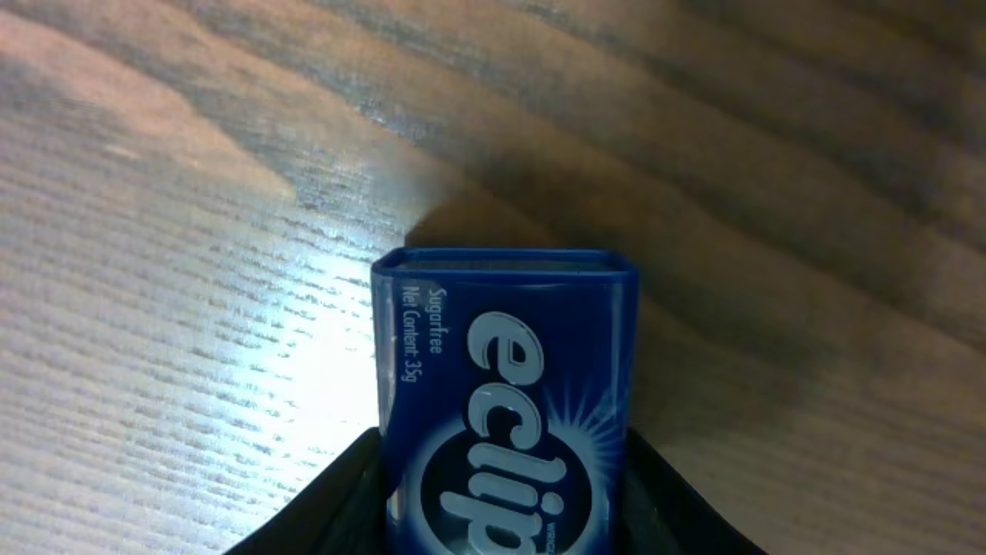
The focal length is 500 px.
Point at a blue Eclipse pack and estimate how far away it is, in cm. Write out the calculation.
Position in the image: (507, 370)
Opposite edges: (379, 401), (627, 401)
Apparent size = 627 - 379 = 248 px
True size ≈ 3.7 cm
Distance from the camera = focal length * true size / apparent size = 500 * 3.7 / 248 = 7.5 cm
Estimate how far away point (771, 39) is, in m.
0.082
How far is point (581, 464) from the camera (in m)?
0.073
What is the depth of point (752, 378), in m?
0.096
